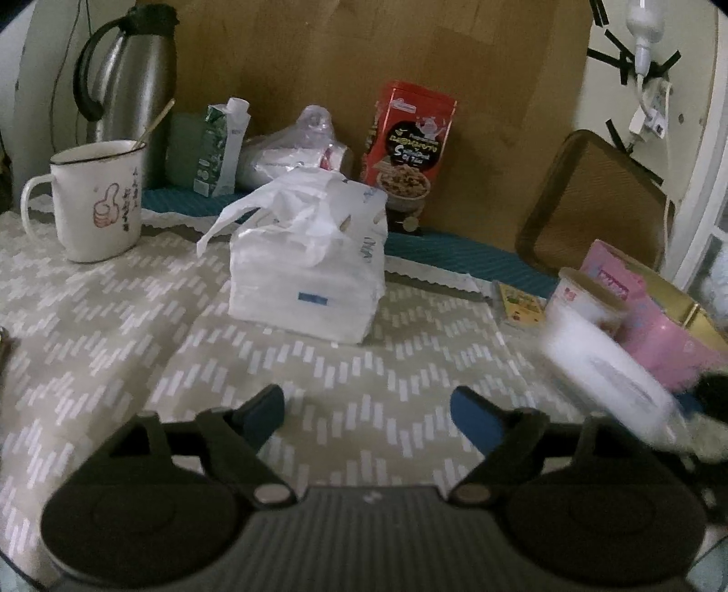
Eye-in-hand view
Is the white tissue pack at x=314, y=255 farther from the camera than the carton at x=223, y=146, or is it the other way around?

carton

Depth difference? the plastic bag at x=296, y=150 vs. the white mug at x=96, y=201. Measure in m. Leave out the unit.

0.210

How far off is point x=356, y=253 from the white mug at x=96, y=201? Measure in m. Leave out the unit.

0.186

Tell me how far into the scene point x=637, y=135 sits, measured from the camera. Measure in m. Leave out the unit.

0.406

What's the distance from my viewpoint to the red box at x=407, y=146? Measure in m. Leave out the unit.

0.349

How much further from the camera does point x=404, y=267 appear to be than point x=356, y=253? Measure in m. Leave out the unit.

0.128

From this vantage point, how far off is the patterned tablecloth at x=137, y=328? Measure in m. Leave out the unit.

0.148

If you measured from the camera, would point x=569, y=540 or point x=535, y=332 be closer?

point x=569, y=540

